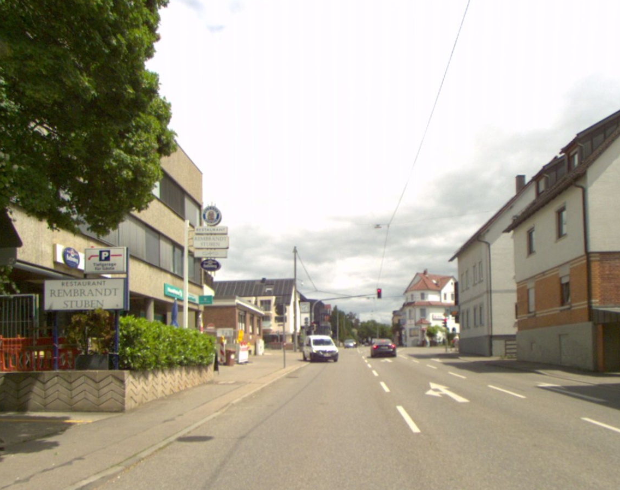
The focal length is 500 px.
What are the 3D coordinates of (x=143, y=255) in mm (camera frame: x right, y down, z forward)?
(-6839, 530, 20991)

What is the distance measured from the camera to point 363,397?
12.7 metres

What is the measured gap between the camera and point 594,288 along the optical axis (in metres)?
18.7

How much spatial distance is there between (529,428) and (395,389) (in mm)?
6516

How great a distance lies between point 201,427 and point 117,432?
1.45 m

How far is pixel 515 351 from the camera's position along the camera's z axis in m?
29.2

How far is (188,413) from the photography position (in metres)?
10.4

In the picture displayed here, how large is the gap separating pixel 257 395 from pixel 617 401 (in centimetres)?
907

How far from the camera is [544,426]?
7798 millimetres

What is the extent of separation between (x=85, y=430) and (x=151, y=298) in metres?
12.5

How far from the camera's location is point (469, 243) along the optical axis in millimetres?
36119

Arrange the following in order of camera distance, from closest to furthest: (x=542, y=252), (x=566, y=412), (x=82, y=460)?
1. (x=82, y=460)
2. (x=566, y=412)
3. (x=542, y=252)

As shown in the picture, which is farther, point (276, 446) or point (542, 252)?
point (542, 252)

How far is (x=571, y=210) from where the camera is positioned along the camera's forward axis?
20975mm

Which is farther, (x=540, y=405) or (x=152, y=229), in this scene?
(x=152, y=229)

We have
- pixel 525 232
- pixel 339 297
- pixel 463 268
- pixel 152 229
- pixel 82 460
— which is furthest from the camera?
pixel 339 297

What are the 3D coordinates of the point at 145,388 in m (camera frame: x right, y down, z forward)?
(-3.81, 3.36, 11.26)

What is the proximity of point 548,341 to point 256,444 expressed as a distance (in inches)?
766

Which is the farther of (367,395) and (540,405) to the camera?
(367,395)

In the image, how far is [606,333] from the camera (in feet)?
59.7

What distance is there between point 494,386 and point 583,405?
3.88 metres

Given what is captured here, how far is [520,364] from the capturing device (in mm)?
22481

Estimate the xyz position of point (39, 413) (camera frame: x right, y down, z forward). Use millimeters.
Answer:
(-5755, 3583, 10255)
